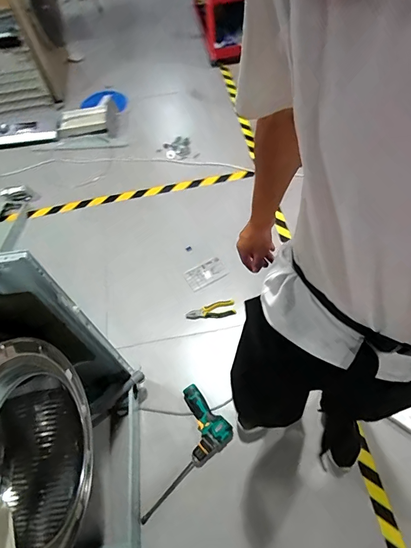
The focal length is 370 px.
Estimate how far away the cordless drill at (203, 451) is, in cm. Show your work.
Edges: (189, 385), (143, 525)
Physical size parallel to the image plane ~ 47.1 cm
Size in the image = sqrt((189 - 143)**2 + (525 - 385)**2) = 147 px
Distance from the camera = focal length * physical size / size in the image = 370 * 47.1 / 147 = 118.6 cm
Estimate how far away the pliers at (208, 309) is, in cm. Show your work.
Edges: (185, 316), (233, 307)
Physical size parallel to the image plane ~ 19.3 cm
Size in the image = sqrt((233 - 185)**2 + (316 - 307)**2) = 49 px
Distance from the camera = focal length * physical size / size in the image = 370 * 19.3 / 49 = 145.7 cm
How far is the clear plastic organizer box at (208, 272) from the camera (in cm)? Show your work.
Edges: (187, 283), (223, 264)
Physical size parallel to the image plane ~ 16.9 cm
Size in the image = sqrt((223 - 187)**2 + (283 - 264)**2) = 41 px
Distance from the camera = focal length * physical size / size in the image = 370 * 16.9 / 41 = 152.5 cm
